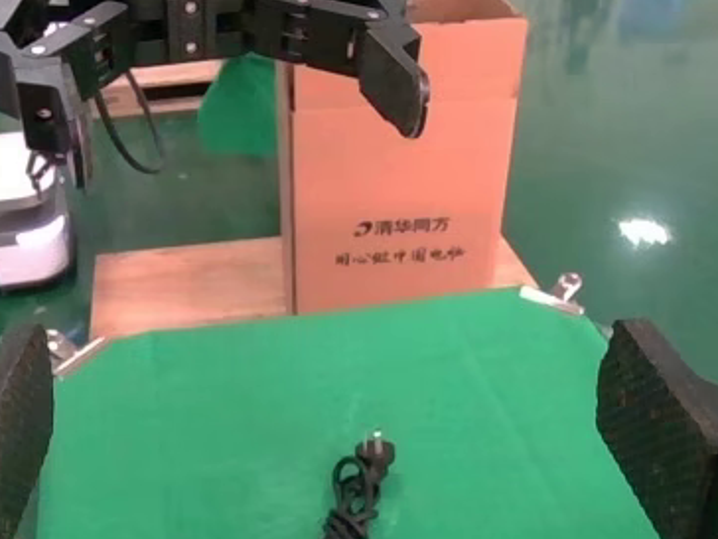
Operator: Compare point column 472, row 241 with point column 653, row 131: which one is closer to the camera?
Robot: point column 472, row 241
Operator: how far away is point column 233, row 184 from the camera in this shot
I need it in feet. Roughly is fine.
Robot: 8
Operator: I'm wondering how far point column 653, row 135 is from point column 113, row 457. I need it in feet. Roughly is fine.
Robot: 7
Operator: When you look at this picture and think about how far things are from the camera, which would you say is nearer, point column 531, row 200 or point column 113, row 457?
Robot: point column 113, row 457
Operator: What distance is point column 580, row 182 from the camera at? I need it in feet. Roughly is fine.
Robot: 8
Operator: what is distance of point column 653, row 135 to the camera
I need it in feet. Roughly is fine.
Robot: 8
